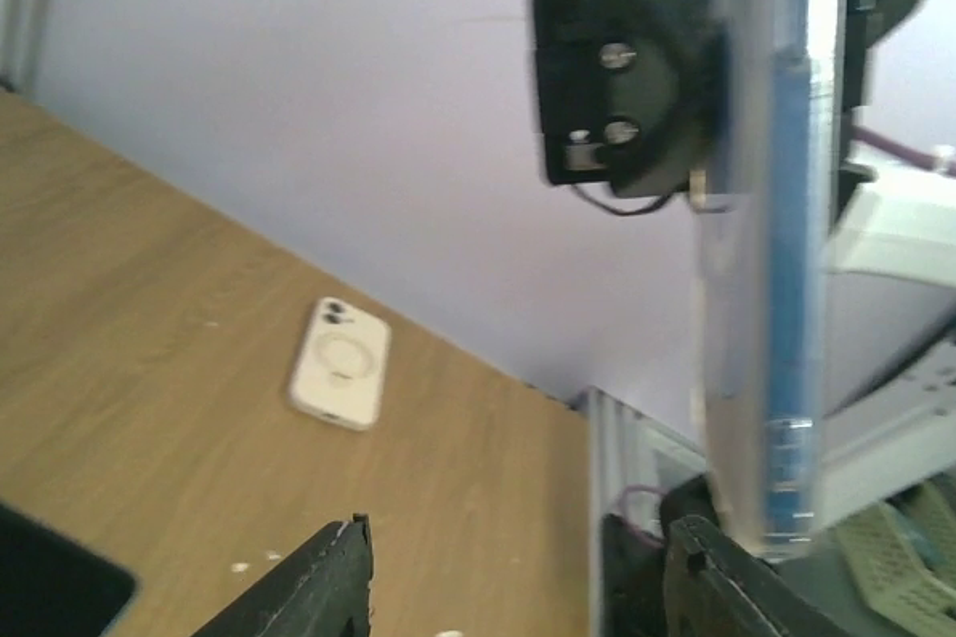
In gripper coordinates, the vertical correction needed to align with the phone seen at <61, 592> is 7.6 inches down.
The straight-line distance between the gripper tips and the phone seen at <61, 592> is 13.6 inches.
